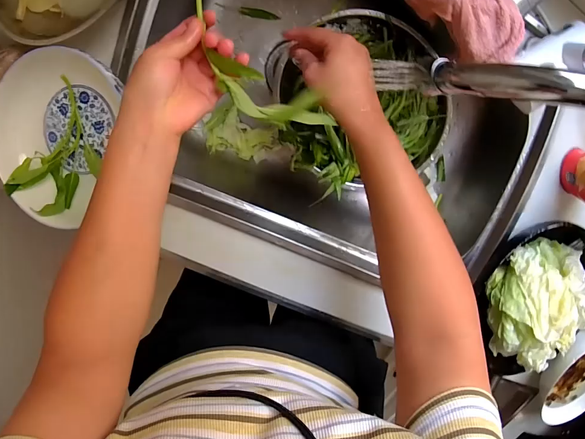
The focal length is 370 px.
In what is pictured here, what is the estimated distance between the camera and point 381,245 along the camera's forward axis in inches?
13.73

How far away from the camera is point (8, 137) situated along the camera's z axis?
38.8 centimetres

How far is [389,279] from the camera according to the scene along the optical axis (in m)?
0.34

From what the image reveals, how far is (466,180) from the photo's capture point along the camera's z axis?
585 millimetres

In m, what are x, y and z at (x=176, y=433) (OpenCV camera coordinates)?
(-0.075, 0.152, 0.220)

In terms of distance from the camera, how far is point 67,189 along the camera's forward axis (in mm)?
422

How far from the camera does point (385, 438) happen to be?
21.3cm

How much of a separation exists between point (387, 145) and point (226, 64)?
0.16 m

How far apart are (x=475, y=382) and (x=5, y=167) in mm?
609

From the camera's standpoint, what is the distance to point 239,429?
232mm

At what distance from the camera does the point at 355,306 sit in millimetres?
540

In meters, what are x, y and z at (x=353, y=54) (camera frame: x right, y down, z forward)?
(0.064, -0.154, 0.324)

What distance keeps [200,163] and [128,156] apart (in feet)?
1.04

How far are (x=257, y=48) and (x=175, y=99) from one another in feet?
1.04

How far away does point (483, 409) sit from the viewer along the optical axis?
22.3 cm

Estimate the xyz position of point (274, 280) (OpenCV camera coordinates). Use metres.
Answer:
(-0.025, 0.086, 0.517)
